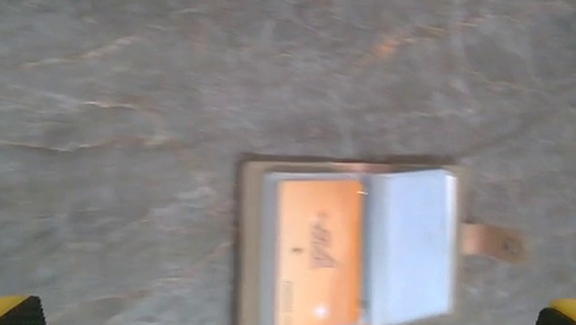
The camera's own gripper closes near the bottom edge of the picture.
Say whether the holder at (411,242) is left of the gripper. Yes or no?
no
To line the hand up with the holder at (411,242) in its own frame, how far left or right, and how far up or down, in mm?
The in-plane displacement from the gripper axis to the holder at (411,242) amounts to 77 millimetres right and 126 millimetres down.
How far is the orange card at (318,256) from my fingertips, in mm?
Something like 200 millimetres.
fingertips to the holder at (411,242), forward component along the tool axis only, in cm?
Estimated 18.7 centimetres.
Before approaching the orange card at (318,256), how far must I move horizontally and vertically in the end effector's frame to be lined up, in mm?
Move the gripper 16 millimetres right and 117 millimetres down.
